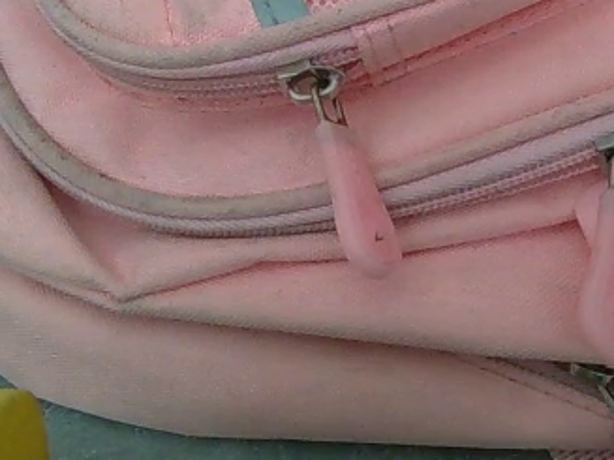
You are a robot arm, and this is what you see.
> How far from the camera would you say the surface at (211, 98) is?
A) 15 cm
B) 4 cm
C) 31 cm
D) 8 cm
A) 15 cm
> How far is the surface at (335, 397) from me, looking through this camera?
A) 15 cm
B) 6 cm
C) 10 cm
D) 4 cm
A) 15 cm
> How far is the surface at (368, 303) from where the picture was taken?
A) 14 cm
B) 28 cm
A) 14 cm
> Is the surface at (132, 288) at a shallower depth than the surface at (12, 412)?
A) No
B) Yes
A) No
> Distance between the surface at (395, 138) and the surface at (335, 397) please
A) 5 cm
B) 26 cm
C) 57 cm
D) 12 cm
A) 5 cm
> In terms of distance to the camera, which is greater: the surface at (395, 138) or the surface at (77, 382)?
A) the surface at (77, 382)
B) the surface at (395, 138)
A) the surface at (77, 382)
